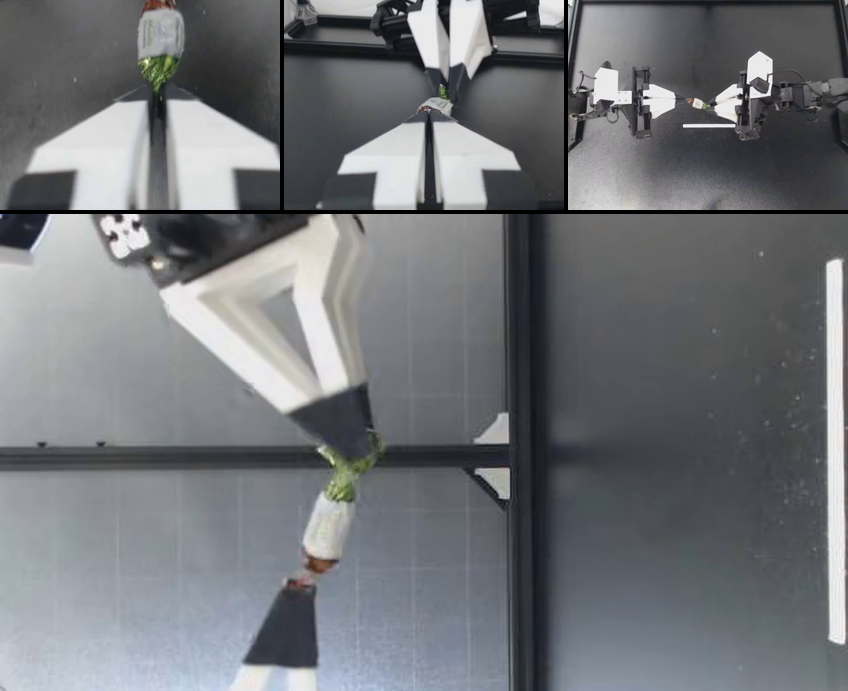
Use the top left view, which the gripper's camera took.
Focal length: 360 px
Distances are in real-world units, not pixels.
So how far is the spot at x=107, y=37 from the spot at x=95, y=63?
3.9 cm
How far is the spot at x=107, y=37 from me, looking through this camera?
44.5 cm
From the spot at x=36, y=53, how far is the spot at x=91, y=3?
9.9 cm
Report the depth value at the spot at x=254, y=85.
34.2 cm
